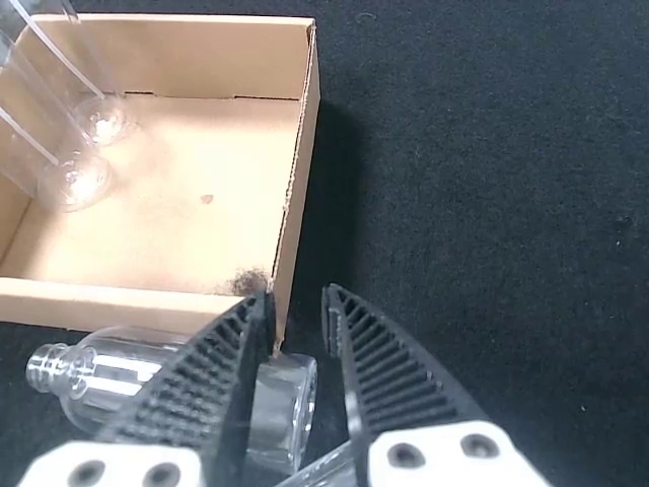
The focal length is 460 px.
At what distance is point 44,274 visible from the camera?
228mm

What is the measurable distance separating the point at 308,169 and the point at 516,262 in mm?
110

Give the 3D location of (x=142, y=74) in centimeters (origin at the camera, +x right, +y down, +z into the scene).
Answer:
(-9.9, -9.2, 26.1)

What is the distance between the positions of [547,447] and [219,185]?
0.620 ft

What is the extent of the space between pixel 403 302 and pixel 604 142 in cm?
13.7

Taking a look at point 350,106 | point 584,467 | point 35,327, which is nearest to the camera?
point 584,467

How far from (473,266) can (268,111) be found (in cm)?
14.1

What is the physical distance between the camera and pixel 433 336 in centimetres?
20.1

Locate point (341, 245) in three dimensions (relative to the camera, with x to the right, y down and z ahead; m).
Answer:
(0.011, 0.004, 0.224)

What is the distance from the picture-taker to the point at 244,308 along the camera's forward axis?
12.0 centimetres

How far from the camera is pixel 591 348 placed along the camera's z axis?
0.193 meters

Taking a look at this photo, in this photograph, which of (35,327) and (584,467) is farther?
(35,327)

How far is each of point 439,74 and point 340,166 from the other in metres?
0.085

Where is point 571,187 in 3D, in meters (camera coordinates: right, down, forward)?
(0.124, -0.025, 0.228)

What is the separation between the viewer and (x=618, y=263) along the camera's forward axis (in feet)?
0.684

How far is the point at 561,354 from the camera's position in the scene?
19.3 centimetres

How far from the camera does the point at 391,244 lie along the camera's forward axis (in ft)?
0.728

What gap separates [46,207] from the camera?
24.6 cm

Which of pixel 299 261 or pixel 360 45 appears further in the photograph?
pixel 360 45

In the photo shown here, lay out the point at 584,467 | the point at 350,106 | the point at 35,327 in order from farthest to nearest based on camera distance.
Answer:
the point at 350,106 → the point at 35,327 → the point at 584,467

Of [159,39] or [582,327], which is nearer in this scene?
[582,327]

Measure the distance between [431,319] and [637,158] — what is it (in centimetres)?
13.6

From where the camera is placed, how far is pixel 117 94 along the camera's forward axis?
0.854 ft
